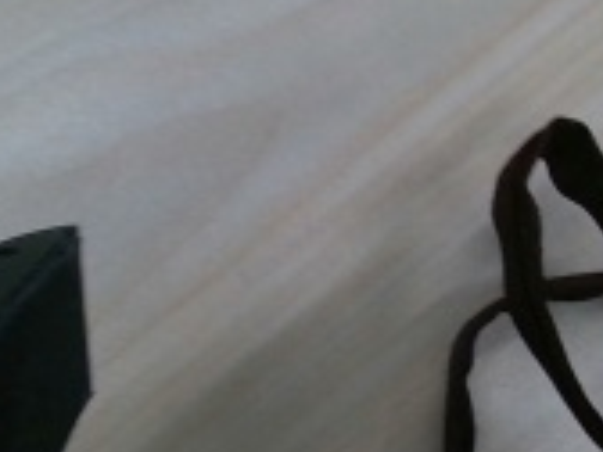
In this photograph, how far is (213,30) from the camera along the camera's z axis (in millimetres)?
148

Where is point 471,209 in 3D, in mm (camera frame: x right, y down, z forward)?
(32, -3, 146)

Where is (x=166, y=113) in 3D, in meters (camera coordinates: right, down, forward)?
(-0.025, -0.020, 0.144)

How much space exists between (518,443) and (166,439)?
63mm

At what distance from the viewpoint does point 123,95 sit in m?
0.144

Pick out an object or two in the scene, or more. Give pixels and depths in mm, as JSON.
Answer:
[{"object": "strap", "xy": [529, 385], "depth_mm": 141}]

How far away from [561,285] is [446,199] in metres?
0.027

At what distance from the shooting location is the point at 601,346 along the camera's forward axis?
143mm

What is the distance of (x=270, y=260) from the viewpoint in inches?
5.55

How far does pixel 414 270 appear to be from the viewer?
0.143m

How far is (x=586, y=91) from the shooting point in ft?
0.502

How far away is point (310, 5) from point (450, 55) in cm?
2.8

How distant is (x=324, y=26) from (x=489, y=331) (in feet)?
0.214

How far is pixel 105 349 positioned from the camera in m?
0.135

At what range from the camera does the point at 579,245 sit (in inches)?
5.78
